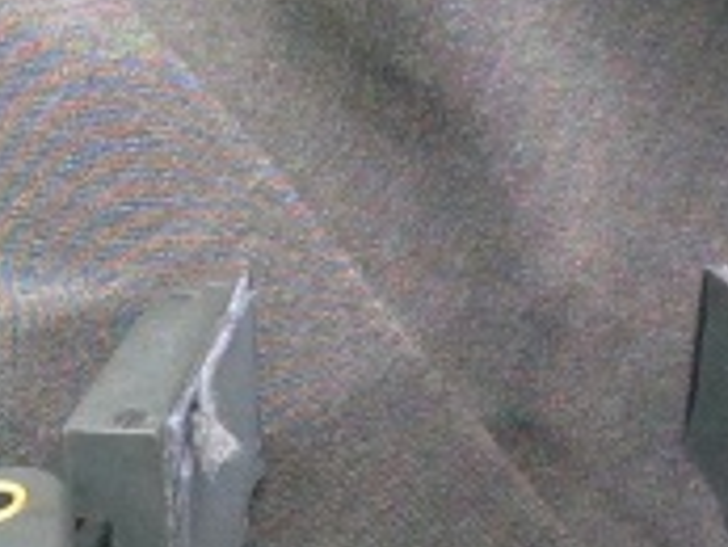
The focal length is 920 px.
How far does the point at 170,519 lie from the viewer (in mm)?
78

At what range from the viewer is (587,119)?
18.7cm

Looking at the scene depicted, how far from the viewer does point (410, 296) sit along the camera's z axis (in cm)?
17.4

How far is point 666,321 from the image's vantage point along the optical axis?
0.568 feet

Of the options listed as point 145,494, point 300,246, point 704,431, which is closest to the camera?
point 145,494

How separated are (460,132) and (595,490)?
7.6 cm

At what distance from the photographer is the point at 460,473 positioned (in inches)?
5.83

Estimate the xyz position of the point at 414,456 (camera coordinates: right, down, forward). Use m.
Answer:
(0.008, 0.030, 0.147)

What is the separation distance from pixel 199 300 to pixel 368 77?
9.8cm

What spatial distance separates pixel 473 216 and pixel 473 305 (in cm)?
1.9

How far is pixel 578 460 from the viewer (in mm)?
167

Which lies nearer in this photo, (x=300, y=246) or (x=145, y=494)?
(x=145, y=494)

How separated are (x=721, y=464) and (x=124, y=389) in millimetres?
71

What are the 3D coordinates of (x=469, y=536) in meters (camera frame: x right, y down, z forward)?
(0.017, 0.042, 0.143)

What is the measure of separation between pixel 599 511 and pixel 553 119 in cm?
7.8

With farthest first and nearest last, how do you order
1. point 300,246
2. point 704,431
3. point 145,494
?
point 300,246 > point 704,431 > point 145,494

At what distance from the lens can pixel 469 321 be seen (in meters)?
0.174

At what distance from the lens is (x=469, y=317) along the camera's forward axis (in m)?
0.174

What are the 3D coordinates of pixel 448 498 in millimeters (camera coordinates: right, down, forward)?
(14, 36, 145)

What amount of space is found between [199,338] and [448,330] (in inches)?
3.39

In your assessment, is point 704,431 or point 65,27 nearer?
point 704,431

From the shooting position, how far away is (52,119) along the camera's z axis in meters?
0.161

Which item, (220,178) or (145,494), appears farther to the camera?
(220,178)
